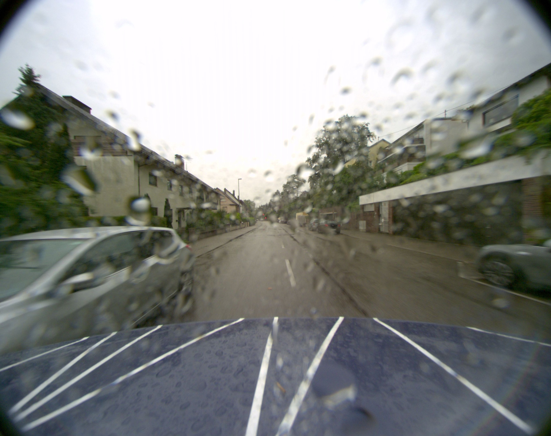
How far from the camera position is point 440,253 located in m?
8.65

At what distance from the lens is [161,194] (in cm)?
1751

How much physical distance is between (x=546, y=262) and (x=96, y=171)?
816 inches

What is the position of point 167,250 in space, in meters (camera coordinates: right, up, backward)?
(-1.98, -0.55, -3.51)

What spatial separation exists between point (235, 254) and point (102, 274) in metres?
7.01

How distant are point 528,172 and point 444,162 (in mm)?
4144

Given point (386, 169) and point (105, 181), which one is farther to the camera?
point (386, 169)

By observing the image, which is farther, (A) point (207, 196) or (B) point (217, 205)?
(B) point (217, 205)

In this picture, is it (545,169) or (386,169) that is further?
(386,169)

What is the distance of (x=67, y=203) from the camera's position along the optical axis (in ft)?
18.7

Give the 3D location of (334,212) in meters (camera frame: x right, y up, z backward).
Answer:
(8.69, 1.20, -29.08)

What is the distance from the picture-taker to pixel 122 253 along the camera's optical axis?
2606 mm

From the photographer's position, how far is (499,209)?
7821 millimetres

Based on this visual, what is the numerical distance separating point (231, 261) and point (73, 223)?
15.4 feet

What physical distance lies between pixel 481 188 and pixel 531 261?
6.70m

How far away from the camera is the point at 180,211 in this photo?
70.9 ft

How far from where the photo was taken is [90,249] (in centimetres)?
222

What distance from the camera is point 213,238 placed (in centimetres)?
1677

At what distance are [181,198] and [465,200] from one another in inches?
919

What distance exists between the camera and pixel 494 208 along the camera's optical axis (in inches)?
315

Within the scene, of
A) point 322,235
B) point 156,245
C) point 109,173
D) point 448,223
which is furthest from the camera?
point 322,235

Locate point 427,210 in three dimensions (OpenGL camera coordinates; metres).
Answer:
(9.03, 0.61, -11.55)

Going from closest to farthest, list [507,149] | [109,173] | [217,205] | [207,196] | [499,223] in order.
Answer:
1. [507,149]
2. [499,223]
3. [109,173]
4. [207,196]
5. [217,205]
